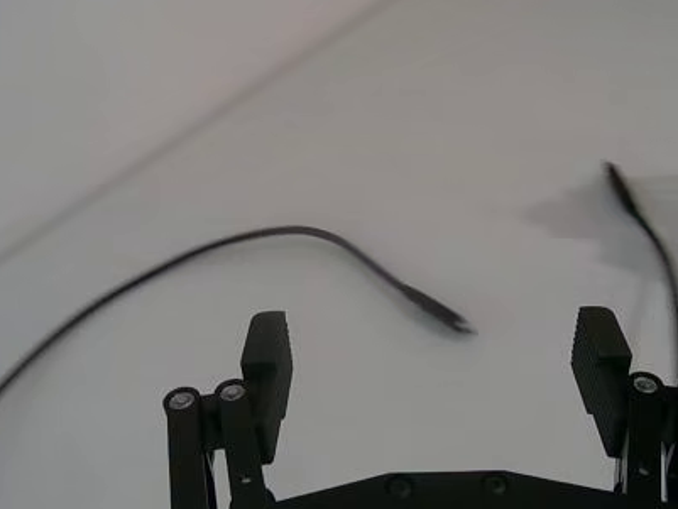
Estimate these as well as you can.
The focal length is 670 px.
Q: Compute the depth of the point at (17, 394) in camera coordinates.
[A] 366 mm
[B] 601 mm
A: [A] 366 mm
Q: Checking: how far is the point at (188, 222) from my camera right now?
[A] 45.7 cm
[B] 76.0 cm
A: [A] 45.7 cm
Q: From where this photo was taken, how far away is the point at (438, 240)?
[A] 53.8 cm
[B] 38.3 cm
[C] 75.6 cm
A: [B] 38.3 cm
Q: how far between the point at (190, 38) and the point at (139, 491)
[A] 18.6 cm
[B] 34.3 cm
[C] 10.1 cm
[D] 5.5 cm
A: [B] 34.3 cm
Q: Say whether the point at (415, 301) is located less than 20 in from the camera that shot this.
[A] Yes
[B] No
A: [A] Yes
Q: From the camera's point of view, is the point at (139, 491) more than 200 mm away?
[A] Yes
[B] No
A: [A] Yes
